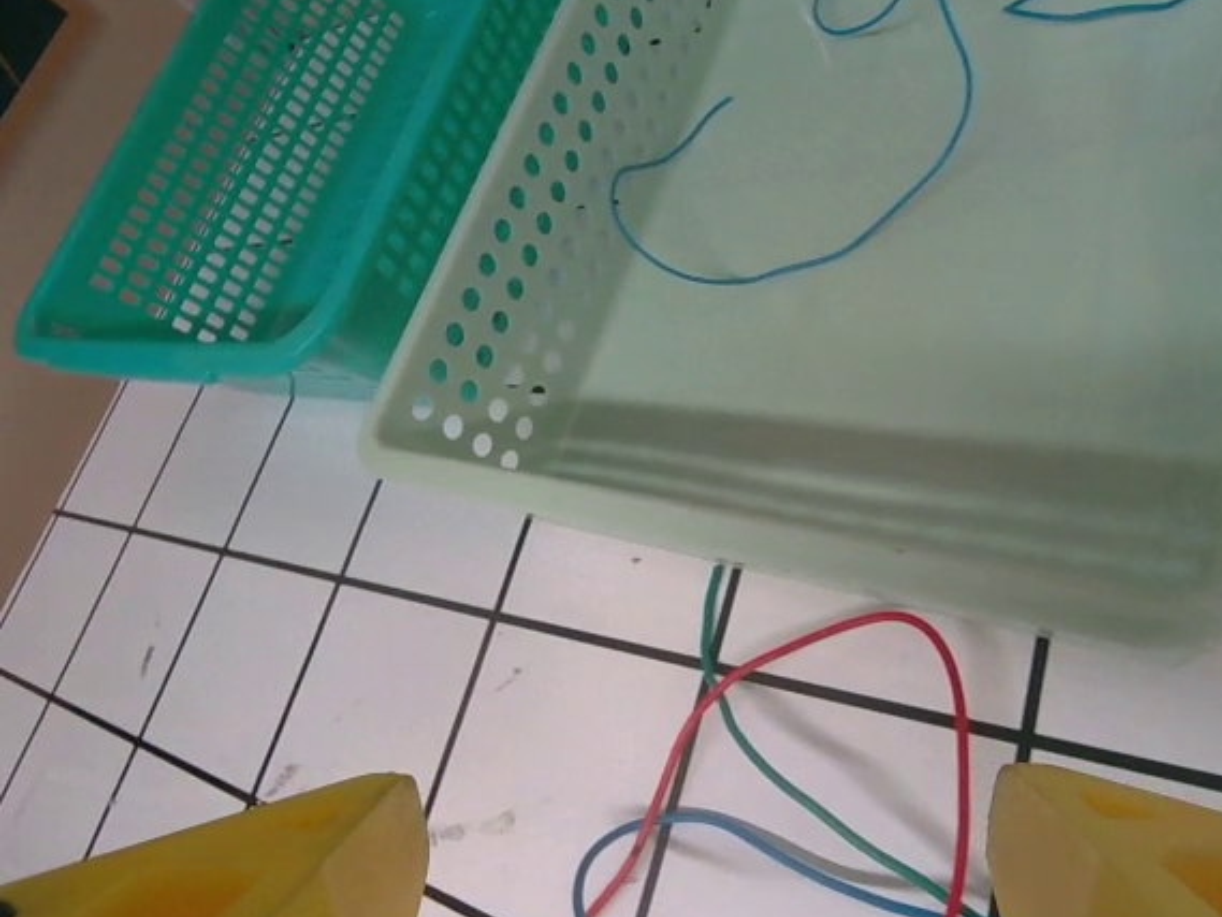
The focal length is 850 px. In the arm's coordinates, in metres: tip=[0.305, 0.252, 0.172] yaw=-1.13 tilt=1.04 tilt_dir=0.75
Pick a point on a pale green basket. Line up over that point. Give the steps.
Pale green basket: at (860, 495)
Where the gripper would land: (997, 894)
Error right in the picture ≈ -0.021 m
Error up in the picture ≈ 0.119 m
Picture right, in the arm's axes = (cos(yaw), sin(yaw)) = (cos(-1.13), sin(-1.13)) = (0.427, -0.904)
Picture up, in the arm's axes = (-sin(yaw), cos(yaw)) = (0.904, 0.427)
Move = error right × picture right + error up × picture up = -0.021 × (0.427, -0.904) + 0.119 × (0.904, 0.427) = (0.099, 0.070) m
Goal = tip + move = (0.305, 0.252) + (0.099, 0.070) = (0.404, 0.322) m
Length of the move = √(0.099² + 0.070²) = 0.121 m
Already lined up (within 0.02 m)? 0.121 ≥ 0.02, so no
